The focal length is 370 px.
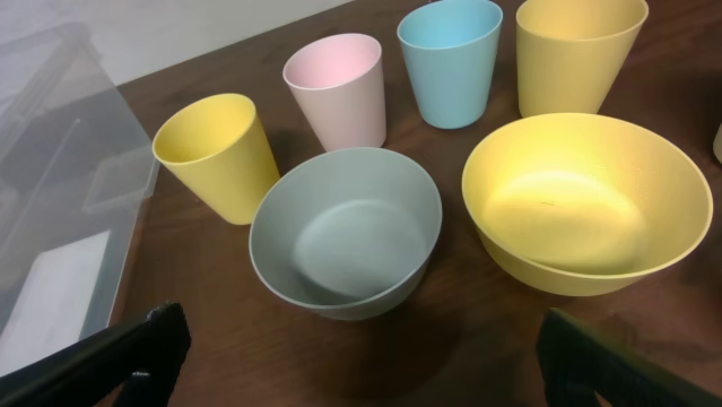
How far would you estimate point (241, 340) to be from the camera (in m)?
0.23

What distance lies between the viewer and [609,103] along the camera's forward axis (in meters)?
0.29

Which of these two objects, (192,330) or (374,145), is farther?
(374,145)

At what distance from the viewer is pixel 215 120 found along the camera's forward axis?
0.937ft

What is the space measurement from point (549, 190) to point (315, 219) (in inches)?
6.59

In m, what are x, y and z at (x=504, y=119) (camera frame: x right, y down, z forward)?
(0.122, -0.072, 0.312)

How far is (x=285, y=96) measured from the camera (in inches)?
16.30

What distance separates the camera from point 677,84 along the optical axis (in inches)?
11.52

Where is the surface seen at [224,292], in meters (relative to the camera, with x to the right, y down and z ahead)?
(-0.098, 0.064, 0.261)

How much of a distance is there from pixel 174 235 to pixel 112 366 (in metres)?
0.27

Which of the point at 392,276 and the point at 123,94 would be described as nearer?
the point at 392,276

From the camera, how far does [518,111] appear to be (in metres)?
0.32

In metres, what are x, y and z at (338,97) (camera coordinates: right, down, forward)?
(-0.016, -0.074, 0.256)

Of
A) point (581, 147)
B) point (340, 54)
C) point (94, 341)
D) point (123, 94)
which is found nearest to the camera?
point (94, 341)

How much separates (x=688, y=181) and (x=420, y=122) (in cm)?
19.4

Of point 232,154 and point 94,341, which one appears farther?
point 232,154

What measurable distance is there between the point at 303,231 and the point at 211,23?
413 mm

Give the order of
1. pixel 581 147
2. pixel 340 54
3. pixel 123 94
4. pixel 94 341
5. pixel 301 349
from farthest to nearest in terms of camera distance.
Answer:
pixel 123 94
pixel 340 54
pixel 581 147
pixel 301 349
pixel 94 341

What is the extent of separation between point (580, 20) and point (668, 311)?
0.680 feet

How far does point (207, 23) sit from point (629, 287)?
0.57 m

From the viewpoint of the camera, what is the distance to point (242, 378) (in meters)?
0.22

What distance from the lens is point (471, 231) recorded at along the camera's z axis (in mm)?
248

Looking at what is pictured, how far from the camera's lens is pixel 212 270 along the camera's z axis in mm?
276
